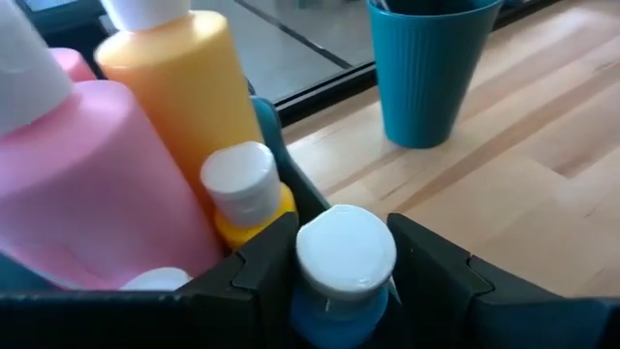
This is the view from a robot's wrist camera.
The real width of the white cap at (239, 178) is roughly 0.023 m.
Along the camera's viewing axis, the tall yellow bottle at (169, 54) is 0.100 m out.
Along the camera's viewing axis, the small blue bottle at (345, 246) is 0.086 m out.
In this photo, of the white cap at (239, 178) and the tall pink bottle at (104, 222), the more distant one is the white cap.
